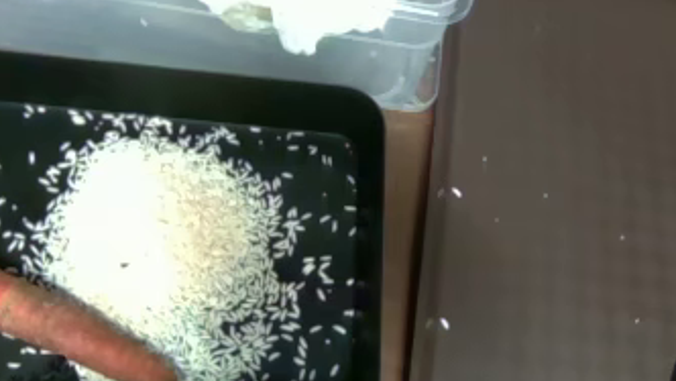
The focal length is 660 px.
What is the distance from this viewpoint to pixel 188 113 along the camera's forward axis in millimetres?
401

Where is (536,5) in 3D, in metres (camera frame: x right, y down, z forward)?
(0.146, -0.136, 0.471)

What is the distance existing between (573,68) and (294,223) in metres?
0.226

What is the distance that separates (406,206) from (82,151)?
191mm

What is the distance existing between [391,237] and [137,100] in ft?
0.557

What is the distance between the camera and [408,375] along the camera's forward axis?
1.174 ft

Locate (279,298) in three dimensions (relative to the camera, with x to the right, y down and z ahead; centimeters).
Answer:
(-3.1, 5.8, 36.6)

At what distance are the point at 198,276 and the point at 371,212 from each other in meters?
0.100

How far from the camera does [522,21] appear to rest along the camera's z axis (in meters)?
0.463

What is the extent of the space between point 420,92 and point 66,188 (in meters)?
0.221

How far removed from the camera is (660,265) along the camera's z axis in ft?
1.297

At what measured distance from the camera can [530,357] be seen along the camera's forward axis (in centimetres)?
36.6

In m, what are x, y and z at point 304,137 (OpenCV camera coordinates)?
(-0.020, -0.033, 0.409)

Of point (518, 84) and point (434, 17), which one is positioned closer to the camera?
point (434, 17)

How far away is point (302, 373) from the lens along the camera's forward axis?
35.2 cm

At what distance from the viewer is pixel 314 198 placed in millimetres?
392

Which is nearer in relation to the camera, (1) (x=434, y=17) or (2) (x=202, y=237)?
(1) (x=434, y=17)

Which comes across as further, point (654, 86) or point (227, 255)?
point (654, 86)

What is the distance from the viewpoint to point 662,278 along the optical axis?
1.288 feet

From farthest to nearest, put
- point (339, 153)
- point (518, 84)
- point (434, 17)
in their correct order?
point (518, 84) > point (339, 153) > point (434, 17)

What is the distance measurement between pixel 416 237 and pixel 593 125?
0.150 m

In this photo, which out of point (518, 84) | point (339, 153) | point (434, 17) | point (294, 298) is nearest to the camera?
point (434, 17)

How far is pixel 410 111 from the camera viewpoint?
1.387 ft
